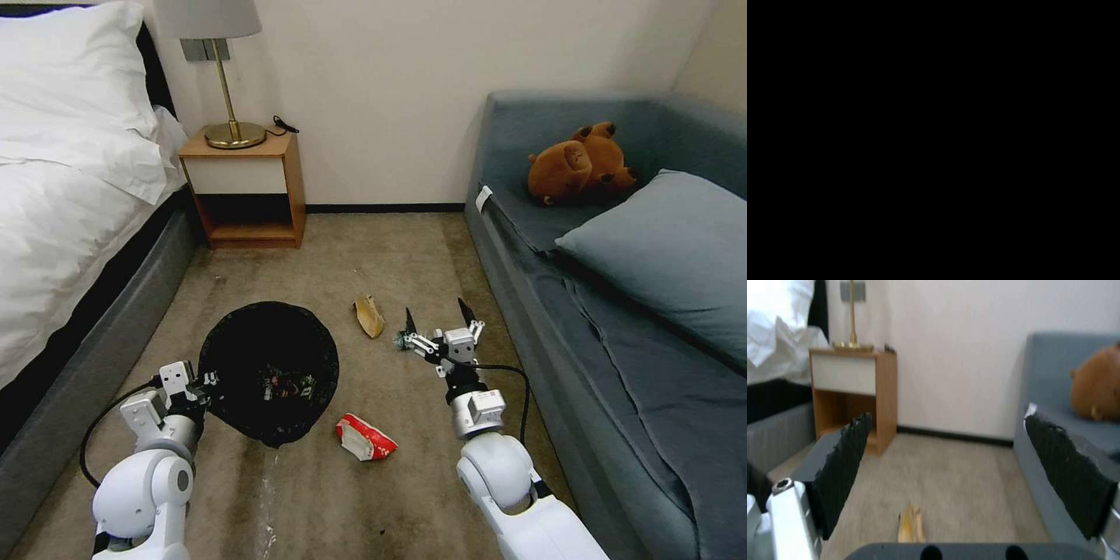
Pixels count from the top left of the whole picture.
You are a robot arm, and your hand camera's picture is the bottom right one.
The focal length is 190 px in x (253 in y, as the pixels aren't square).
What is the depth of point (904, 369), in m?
1.318
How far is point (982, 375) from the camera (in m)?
1.247
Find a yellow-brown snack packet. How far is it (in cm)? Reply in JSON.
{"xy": [911, 525], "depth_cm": 64.1}
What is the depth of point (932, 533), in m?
0.683
